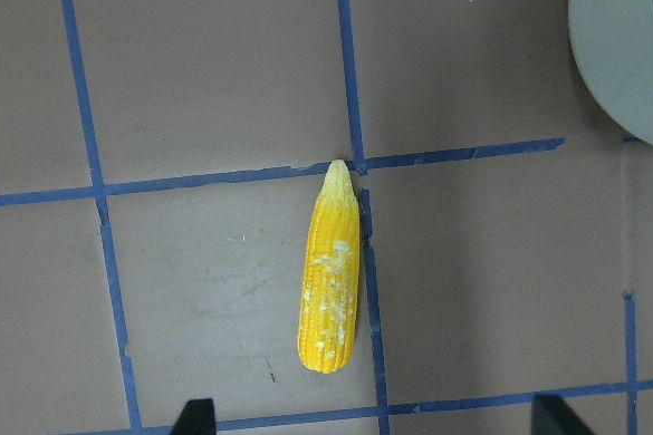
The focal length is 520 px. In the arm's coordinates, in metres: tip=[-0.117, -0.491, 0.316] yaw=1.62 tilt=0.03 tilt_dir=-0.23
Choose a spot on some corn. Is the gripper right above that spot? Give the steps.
Corn: pixel (329, 289)
Spot straight below the gripper: (346, 247)
Gap right in the picture ≈ -0.015 m
Gap up in the picture ≈ -0.035 m
Picture right, in the arm's axes = (cos(yaw), sin(yaw)) = (cos(1.62), sin(1.62)) = (-0.049, 0.999)
Picture up, in the arm's axes = (-sin(yaw), cos(yaw)) = (-0.999, -0.049)
Move = gap right × picture right + gap up × picture up = -0.015 × (-0.049, 0.999) + (-0.035) × (-0.999, -0.049) = (0.036, -0.013) m
Goal = tip + move = (-0.117, -0.491) + (0.036, -0.013) = (-0.081, -0.504) m
Distance to move = √(0.036² + (-0.013)²) = 0.038 m
Lined up (within 0.02 m)? 0.038 ≥ 0.02, so no
